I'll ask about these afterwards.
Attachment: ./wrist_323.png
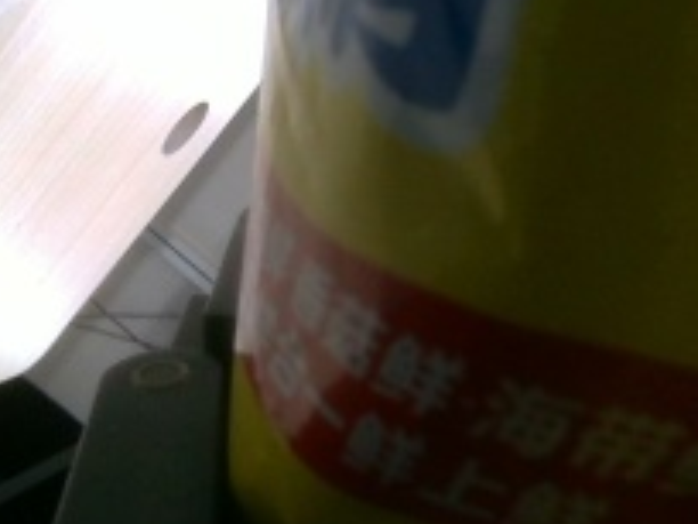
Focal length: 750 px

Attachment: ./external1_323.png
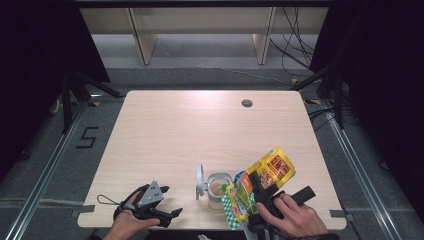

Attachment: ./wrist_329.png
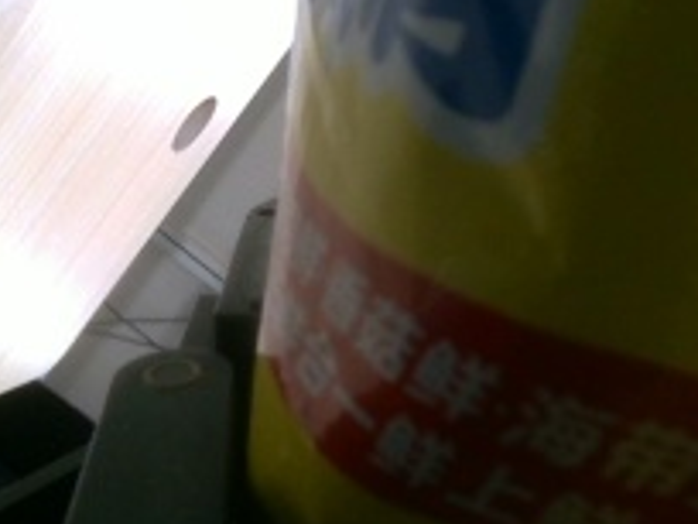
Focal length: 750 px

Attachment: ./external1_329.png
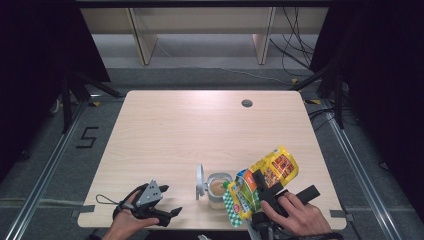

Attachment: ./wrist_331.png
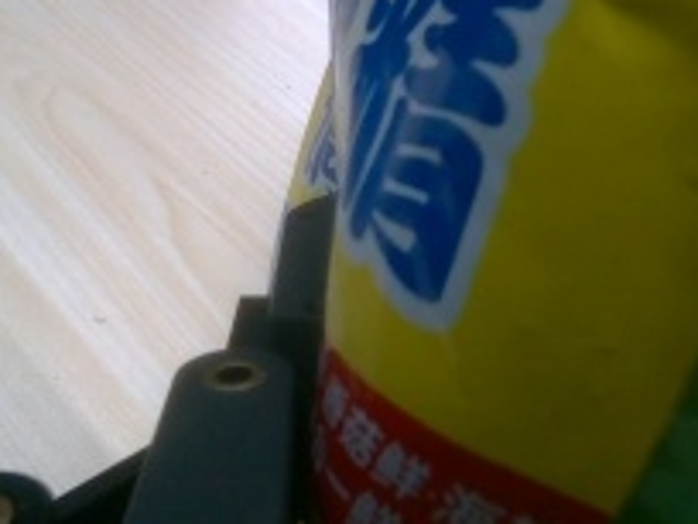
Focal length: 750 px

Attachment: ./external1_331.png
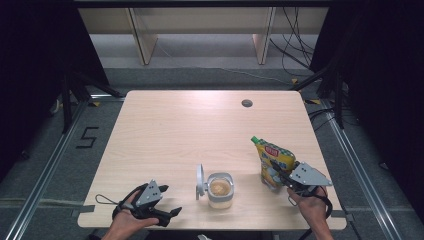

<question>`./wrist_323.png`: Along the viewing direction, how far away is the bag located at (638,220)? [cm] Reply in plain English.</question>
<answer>About 4.9 cm.</answer>
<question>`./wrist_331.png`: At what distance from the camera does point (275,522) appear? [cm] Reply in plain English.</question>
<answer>Point (275,522) sits about 6.2 cm away.</answer>
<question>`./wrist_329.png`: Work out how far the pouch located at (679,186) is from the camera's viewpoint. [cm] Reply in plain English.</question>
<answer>Roughly 4.8 cm.</answer>
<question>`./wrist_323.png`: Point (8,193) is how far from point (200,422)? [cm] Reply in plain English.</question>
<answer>I get 30.8 cm.</answer>
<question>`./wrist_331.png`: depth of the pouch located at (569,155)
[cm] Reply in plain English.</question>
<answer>I'd estimate 4.7 cm.</answer>
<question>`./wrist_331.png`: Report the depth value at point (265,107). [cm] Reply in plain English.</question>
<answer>The depth is 35.8 cm.</answer>
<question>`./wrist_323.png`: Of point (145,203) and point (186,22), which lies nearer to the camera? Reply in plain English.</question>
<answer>It looks like point (186,22) is nearer.</answer>
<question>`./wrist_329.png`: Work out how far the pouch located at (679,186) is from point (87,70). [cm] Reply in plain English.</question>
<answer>Close to 31.9 cm.</answer>
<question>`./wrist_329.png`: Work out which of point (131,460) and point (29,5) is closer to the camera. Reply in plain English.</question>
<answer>Point (131,460) is closest.</answer>
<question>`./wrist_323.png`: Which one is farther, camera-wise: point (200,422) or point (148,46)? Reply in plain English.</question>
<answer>Point (148,46), I'd say.</answer>
